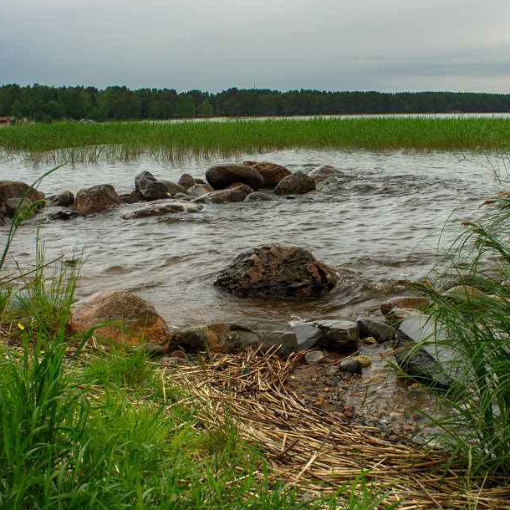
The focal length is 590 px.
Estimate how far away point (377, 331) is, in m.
4.680
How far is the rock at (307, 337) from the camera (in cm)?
440.6
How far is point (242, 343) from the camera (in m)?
4.281
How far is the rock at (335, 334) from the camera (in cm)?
439.8
